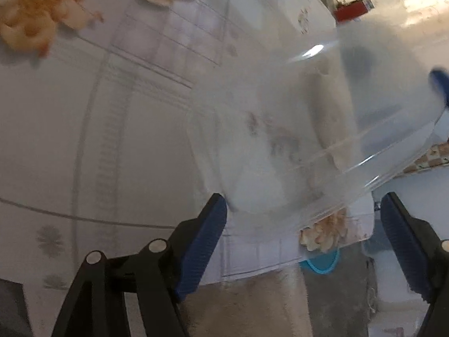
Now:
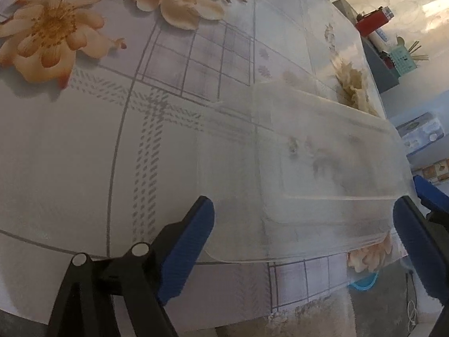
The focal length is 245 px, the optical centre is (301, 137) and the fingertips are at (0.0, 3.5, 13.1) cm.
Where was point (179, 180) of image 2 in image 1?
[142, 149]
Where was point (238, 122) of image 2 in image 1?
[202, 98]
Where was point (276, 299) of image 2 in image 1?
[228, 267]
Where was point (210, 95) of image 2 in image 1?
[179, 70]
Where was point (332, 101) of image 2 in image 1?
[298, 84]
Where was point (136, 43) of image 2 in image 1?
[112, 17]
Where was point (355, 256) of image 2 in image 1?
[308, 235]
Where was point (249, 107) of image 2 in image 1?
[214, 84]
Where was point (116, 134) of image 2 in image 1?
[88, 101]
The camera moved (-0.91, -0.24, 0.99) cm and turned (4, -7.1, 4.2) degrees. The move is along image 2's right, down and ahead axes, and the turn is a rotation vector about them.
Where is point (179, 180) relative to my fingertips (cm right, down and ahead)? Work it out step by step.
In image 1: (142, 149)
Lens distortion: too large to triangulate
Estimated depth ≈ 12.0 cm
Right of the camera ≈ -6.6 cm
Down from the camera ≈ 2.4 cm
From the fingertips = (right, down, depth) − fingertips = (-6.6, 2.4, 12.0) − (0.0, 3.5, 13.1) = (-6.6, -1.1, -1.1) cm
If I closed now, would that point be between the fingertips? no
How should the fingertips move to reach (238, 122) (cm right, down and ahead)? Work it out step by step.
In image 1: (202, 98)
Lens distortion: small
Without the rotation = (202, 98) rotated by (-4, 7.1, -4.2) degrees = (235, 123)
Shift in x = 235 − 238 = -3 px, too small to triangulate
Estimated depth ≈ 17.1 cm
Right of the camera = (x − centre x) × depth / focal length = (238 − 301) × 17.1 / 245 = -4.4 cm
Down from the camera = (y − centre y) × depth / focal length = (122 − 137) × 17.1 / 245 = -1.0 cm
From the fingertips = (right, down, depth) − fingertips = (-4.4, -1.0, 17.1) − (0.0, 3.5, 13.1) = (-4.4, -4.5, 4.0) cm
If I closed now, would that point be between the fingertips? no
